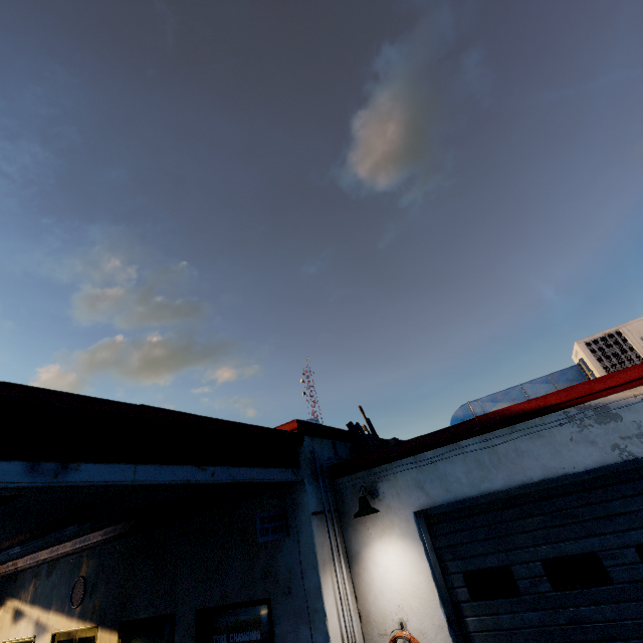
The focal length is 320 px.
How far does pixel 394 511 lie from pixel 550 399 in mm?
3055

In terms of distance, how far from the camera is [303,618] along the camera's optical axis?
186 inches

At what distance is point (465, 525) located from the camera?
16.3ft

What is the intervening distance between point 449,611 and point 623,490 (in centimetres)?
292

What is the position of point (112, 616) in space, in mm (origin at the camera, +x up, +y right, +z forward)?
(-6202, -4406, 6762)

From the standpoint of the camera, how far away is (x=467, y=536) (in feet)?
16.1

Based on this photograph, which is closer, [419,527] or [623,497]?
[623,497]

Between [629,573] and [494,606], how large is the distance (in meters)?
1.70

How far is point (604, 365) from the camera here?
17.7 ft

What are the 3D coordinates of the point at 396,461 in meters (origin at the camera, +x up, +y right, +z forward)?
(-2.48, 1.33, 5.70)

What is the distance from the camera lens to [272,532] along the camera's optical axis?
16.7ft

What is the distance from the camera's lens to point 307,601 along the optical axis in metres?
4.79

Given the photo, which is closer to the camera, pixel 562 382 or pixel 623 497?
pixel 623 497

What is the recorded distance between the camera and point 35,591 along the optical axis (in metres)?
8.53

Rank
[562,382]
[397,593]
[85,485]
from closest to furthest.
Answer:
[85,485], [397,593], [562,382]

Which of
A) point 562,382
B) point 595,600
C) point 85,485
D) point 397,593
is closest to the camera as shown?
point 85,485

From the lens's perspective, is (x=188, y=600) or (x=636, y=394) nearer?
(x=636, y=394)

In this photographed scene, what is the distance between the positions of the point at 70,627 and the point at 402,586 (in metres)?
7.86

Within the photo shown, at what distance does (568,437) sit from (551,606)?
7.06ft

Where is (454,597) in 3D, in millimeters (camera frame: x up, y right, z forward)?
(-4055, 1957, 4727)

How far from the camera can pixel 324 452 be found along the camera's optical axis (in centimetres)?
643

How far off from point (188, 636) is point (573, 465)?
22.6 ft

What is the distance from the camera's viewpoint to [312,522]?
522 cm
